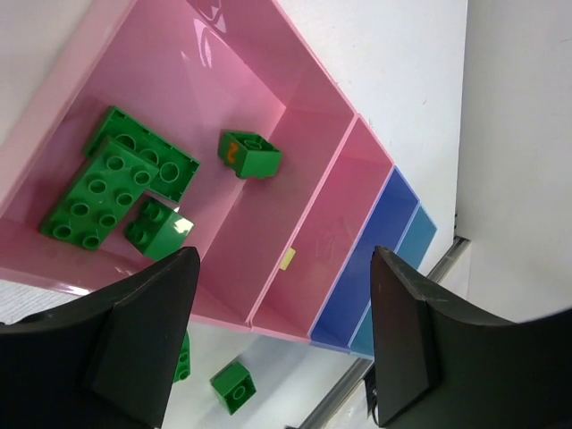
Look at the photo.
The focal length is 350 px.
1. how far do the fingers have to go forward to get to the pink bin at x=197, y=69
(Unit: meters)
0.135
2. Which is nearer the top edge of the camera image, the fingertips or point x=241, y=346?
the fingertips
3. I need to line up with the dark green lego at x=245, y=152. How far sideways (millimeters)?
22 to the left
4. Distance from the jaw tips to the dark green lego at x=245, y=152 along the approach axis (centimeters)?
10.0
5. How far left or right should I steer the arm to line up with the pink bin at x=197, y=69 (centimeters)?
5.2 to the left
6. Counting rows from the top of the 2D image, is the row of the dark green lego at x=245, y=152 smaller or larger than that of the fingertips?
smaller
